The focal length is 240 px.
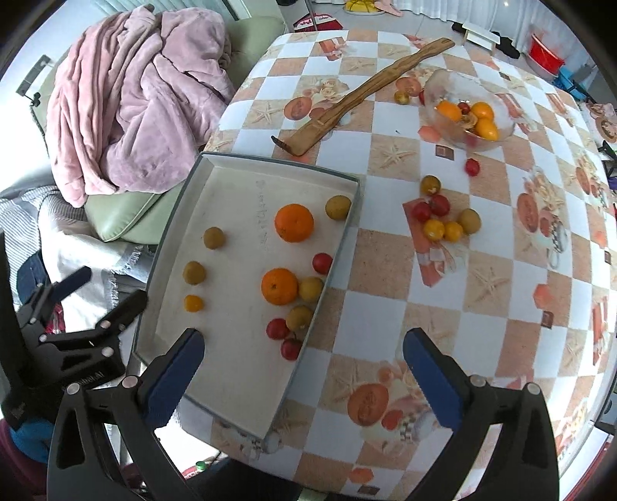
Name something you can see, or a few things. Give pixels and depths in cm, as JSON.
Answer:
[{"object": "counter", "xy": [385, 265], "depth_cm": 23.1}]

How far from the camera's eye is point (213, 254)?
0.27 meters

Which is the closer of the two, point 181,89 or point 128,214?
point 181,89

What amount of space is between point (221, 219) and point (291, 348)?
173 millimetres

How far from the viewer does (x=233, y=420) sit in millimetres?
235

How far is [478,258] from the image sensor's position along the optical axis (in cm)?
20.4

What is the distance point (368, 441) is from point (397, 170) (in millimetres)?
308

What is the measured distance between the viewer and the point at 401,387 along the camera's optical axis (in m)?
0.20

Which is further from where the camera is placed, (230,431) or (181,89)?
(181,89)

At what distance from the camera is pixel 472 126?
0.20m

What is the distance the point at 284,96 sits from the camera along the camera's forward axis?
30.5 centimetres

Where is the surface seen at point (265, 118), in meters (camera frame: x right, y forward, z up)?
(-0.055, 0.302, 0.215)

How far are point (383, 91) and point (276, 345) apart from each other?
373 millimetres

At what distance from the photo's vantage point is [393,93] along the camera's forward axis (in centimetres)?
26.3

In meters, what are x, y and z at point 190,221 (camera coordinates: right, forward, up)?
(-0.150, 0.291, 0.057)

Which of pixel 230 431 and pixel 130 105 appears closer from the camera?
pixel 230 431

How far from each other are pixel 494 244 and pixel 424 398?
0.18 m

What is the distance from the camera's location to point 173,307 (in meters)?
0.28
